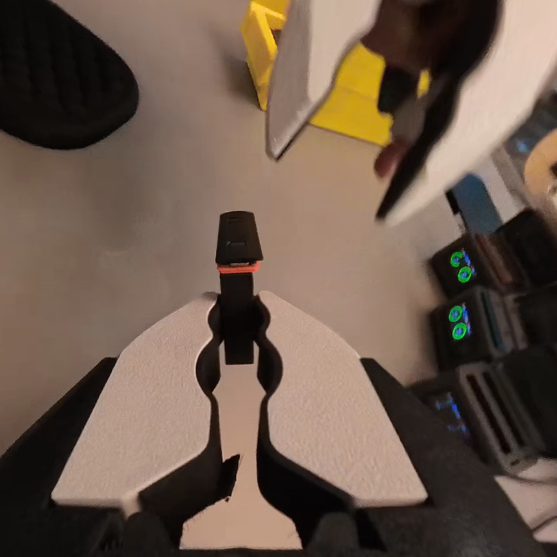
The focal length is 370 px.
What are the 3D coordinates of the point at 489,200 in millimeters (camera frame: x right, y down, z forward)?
(298, -105, 594)

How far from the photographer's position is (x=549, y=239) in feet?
1.240

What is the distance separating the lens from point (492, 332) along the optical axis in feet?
1.049

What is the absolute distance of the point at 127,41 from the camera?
36.2 centimetres

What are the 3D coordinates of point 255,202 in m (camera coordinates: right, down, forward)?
(-0.024, -0.064, 0.336)

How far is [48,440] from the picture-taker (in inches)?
2.57

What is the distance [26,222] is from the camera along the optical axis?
21.9cm

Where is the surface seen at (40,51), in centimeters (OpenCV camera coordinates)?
(-17.4, -16.1, 27.2)

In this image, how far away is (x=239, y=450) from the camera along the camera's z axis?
211 mm

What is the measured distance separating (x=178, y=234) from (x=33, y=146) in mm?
112

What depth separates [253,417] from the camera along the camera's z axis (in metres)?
0.226

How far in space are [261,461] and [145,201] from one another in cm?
24.3

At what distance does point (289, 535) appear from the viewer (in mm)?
198

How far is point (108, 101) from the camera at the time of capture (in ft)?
0.931
